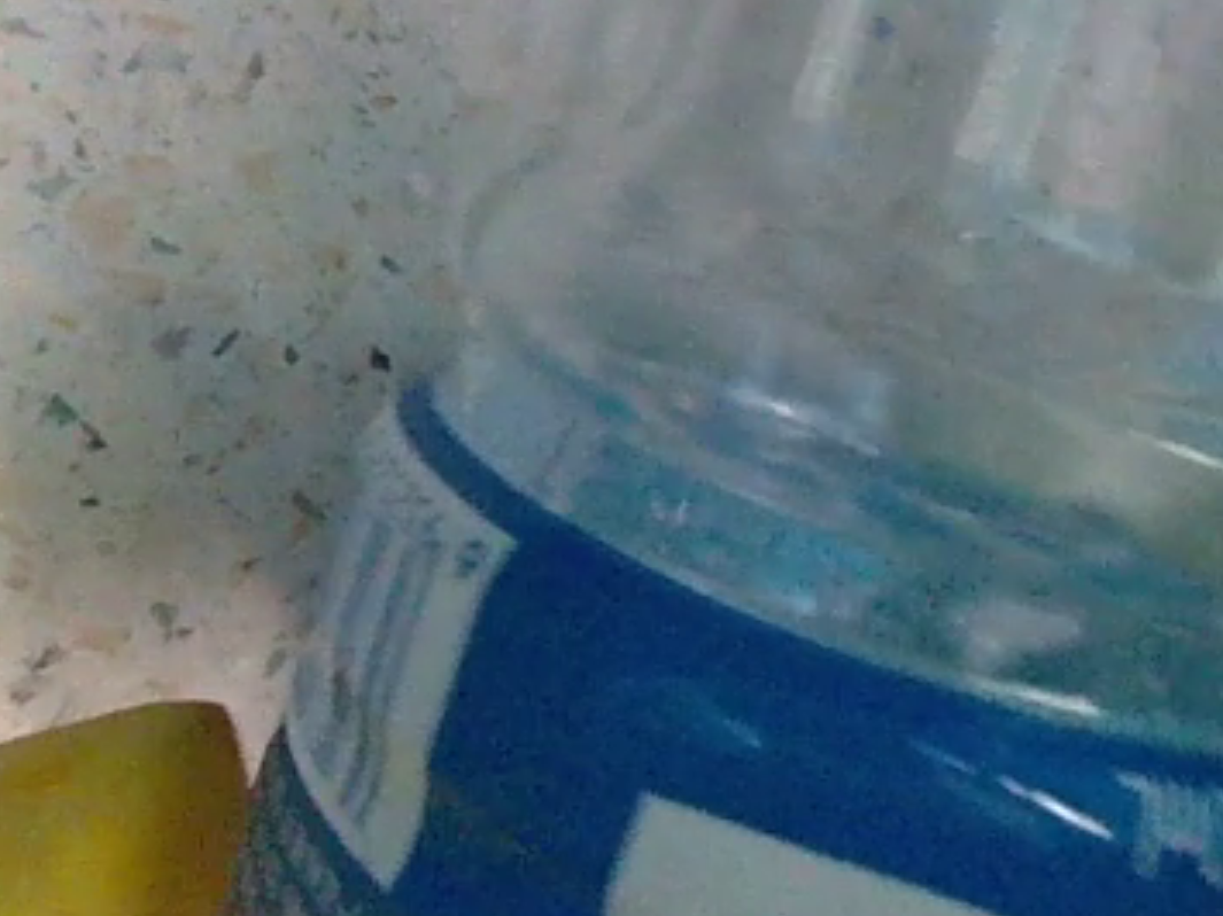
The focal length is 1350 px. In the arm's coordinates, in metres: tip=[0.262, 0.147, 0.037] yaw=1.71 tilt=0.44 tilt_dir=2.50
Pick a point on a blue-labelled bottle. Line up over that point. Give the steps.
Blue-labelled bottle: pixel (797, 704)
Where the gripper would land: (779, 783)
Offset right in the image ~ -0.007 m
Offset up in the image ~ 0.019 m
Image right, in the arm's axes = (cos(yaw), sin(yaw)) = (cos(1.71), sin(1.71)) = (-0.139, 0.990)
Image up, in the arm's axes = (-sin(yaw), cos(yaw)) = (-0.990, -0.139)
Move = offset right * image right + offset up * image up = -0.007 * (-0.139, 0.990) + 0.019 * (-0.990, -0.139) = (-0.018, -0.010) m
Target = tip + move = (0.262, 0.147) + (-0.018, -0.010) = (0.244, 0.137) m
Distance to move = sqrt((-0.018)**2 + (-0.010)**2) = 0.021 m
Lined up to begin with (within 0.02 m)? 0.021 >= 0.02, so no
